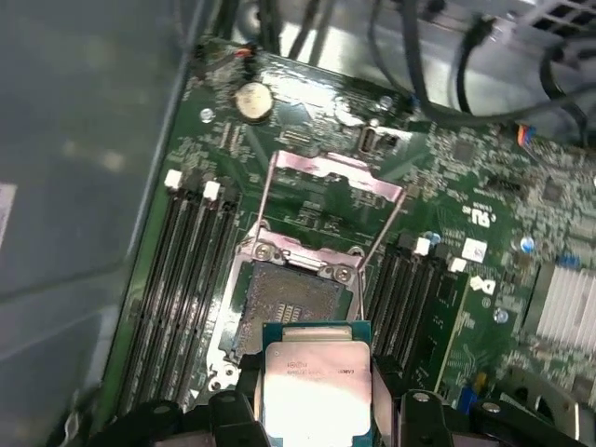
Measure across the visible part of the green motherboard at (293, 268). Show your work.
Real span ≈ 23.3 cm
Endpoints: (144, 228), (528, 331)
Apparent span = sqrt((528 - 144)^2 + (331 - 228)^2) = 398 px
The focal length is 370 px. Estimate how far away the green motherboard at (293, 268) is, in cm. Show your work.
Distance from the camera = focal length * real span / apparent span = 370 * 23.3 / 398 = 21.7 cm
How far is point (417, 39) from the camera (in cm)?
15.7
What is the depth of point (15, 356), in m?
0.132
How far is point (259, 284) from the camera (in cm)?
20.8
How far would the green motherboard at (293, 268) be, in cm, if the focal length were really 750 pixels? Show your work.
Distance from the camera = focal length * real span / apparent span = 750 * 23.3 / 398 = 43.9 cm
